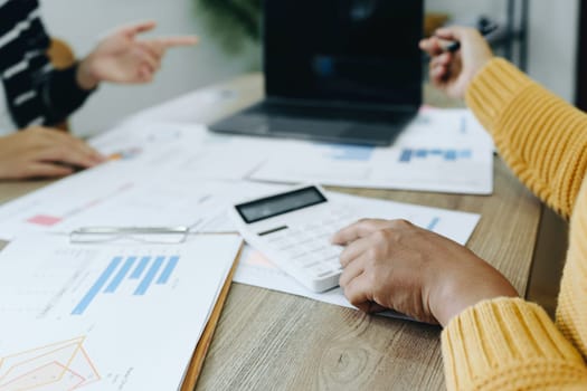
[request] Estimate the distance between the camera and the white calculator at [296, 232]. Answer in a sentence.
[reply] The camera sees the white calculator at [296, 232] at a depth of 859 mm.
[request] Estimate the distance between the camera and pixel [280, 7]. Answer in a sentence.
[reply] The camera sees pixel [280, 7] at a depth of 1361 mm.
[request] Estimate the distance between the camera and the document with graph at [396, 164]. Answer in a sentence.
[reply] The camera sees the document with graph at [396, 164] at a depth of 1076 mm.
